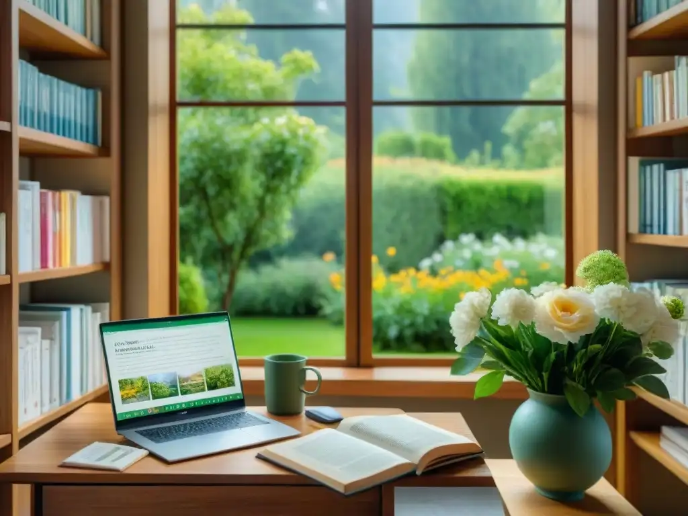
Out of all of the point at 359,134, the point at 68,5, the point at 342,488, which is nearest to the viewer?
the point at 342,488

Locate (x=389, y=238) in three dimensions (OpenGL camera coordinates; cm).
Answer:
(19, 8, -288)

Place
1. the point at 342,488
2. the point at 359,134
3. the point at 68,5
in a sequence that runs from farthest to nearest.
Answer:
the point at 359,134
the point at 68,5
the point at 342,488

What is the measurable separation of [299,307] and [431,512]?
97 centimetres

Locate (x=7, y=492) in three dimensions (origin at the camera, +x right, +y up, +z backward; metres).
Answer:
(-0.94, -0.65, -1.93)

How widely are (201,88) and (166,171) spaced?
0.38m

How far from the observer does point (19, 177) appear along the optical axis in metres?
2.55

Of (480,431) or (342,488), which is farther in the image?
(480,431)

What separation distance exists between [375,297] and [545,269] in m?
0.71

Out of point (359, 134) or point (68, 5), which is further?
point (359, 134)

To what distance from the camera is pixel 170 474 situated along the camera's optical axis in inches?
57.9

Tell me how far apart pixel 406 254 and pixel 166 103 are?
3.80 feet

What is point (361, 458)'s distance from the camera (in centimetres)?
152

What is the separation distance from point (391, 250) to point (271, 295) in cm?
54

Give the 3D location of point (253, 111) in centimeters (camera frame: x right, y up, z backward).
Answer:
(-37, 61, -288)

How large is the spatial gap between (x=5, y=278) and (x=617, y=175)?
210cm

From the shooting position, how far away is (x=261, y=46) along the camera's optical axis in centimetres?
289

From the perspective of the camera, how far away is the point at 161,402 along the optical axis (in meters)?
1.80

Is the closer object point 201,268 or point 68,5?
point 68,5

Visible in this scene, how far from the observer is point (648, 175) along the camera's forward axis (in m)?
2.41

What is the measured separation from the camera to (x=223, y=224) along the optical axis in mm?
2900

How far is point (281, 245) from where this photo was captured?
2.90 m

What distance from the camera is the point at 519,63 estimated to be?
2854 mm
